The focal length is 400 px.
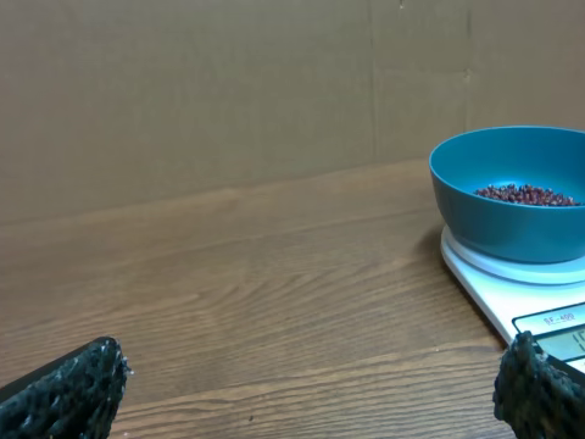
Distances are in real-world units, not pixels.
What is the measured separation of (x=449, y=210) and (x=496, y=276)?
0.220 feet

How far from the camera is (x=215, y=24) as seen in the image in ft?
1.700

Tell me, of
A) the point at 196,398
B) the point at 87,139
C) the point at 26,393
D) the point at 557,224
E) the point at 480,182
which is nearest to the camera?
the point at 26,393

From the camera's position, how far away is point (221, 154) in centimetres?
59.6

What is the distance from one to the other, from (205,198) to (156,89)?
0.163 meters

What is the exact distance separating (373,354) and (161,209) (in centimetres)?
40.2

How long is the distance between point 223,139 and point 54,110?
225 millimetres

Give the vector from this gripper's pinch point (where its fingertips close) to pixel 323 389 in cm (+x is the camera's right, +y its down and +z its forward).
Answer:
(1.7, 8.7, 18.6)

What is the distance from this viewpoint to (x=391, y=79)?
564mm

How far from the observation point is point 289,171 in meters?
0.615

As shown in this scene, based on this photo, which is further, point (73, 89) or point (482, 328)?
point (73, 89)

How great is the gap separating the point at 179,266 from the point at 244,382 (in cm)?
18.9

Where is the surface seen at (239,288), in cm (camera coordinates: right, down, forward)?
(-5.2, 6.9, 39.8)

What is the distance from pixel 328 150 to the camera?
0.606m

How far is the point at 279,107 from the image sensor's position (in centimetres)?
57.1

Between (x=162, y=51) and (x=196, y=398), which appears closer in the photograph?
(x=196, y=398)

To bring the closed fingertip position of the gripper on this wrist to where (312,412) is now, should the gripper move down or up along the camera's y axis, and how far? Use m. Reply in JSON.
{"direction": "down", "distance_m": 0.097}

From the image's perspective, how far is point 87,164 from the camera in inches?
23.14

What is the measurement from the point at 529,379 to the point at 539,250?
239 mm

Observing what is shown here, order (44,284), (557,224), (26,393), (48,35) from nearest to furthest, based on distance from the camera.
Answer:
(26,393)
(557,224)
(44,284)
(48,35)

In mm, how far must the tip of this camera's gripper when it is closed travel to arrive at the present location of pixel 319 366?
219

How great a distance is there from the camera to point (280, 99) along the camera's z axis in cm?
56.6

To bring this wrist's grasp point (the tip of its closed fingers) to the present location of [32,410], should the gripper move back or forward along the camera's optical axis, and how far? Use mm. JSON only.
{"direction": "back", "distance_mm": 25}

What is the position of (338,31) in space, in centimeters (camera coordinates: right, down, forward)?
(6.2, -25.4, 53.1)

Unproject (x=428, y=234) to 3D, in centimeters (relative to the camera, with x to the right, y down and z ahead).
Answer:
(15.0, 1.7, 42.7)

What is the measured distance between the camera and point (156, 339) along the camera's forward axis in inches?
13.91
